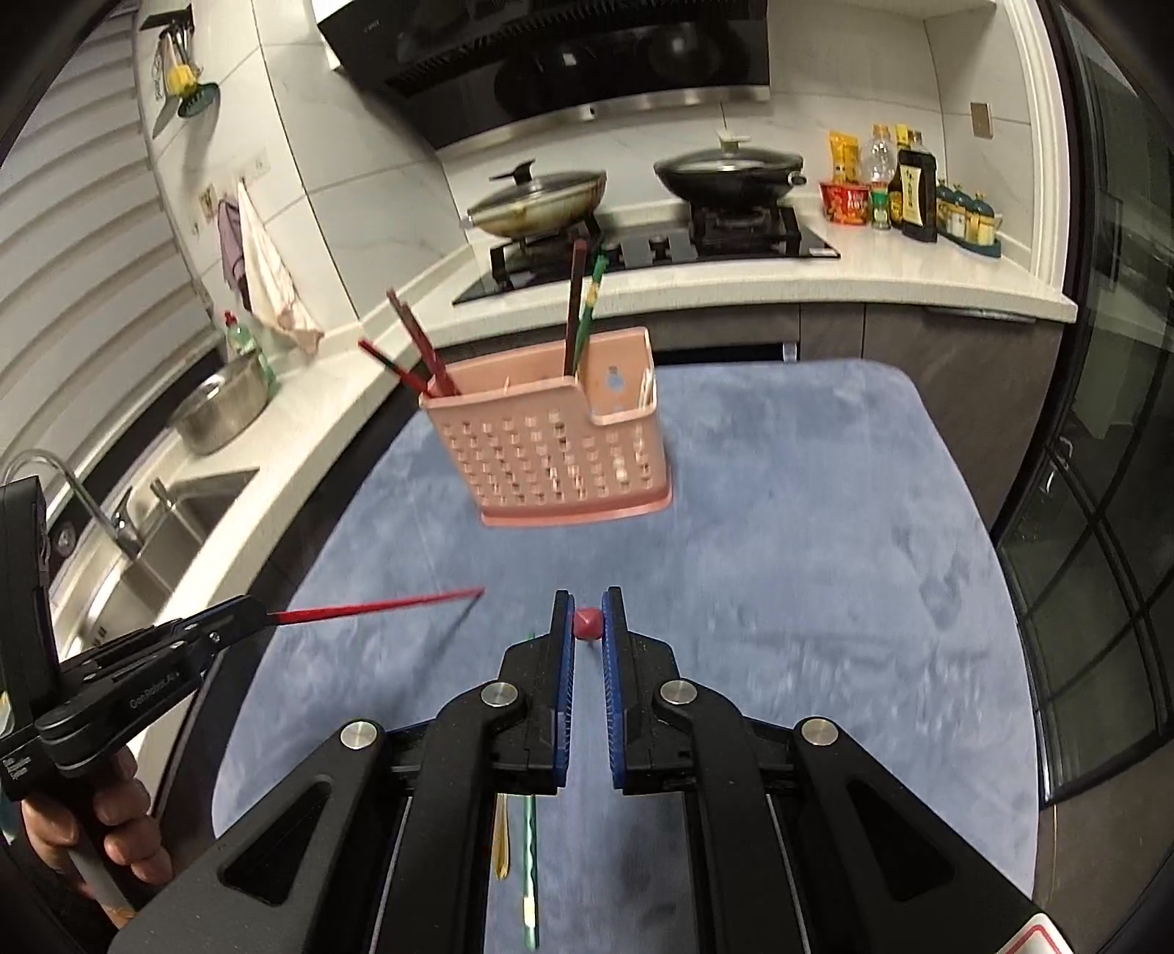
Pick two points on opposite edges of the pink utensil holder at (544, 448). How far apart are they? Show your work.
Physical span ≈ 16.2 cm
Edges: (530, 346), (560, 524)
Span in the image = √((560 - 530)² + (524 - 346)²) = 181 px
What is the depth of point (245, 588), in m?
0.423
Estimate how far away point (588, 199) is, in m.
0.815
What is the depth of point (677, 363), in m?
0.773
